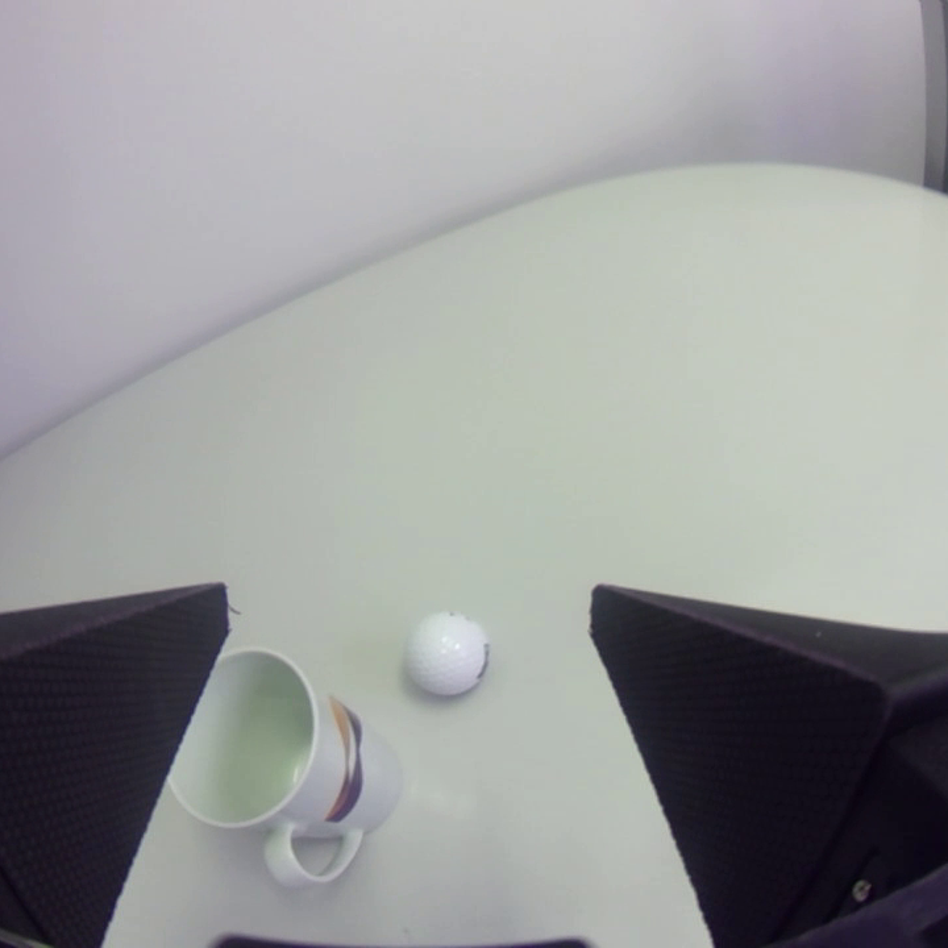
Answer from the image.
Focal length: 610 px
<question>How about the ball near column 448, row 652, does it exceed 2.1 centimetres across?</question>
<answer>Yep.</answer>
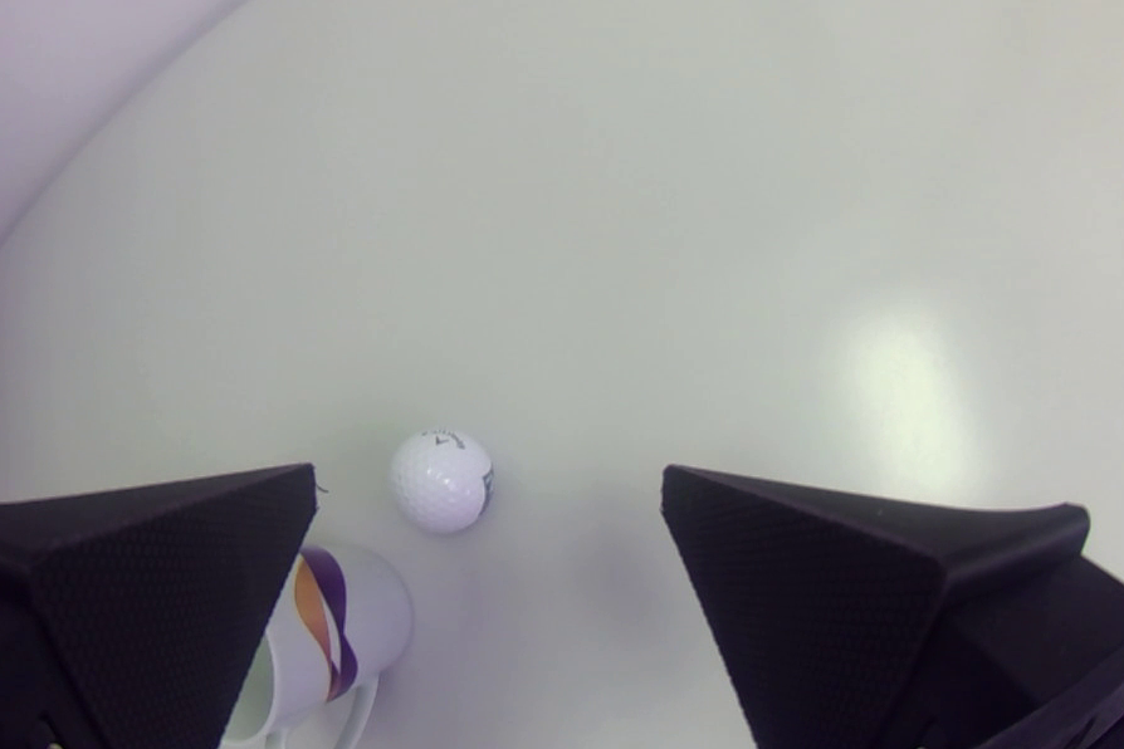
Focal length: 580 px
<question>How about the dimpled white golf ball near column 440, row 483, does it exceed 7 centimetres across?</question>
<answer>Nope.</answer>
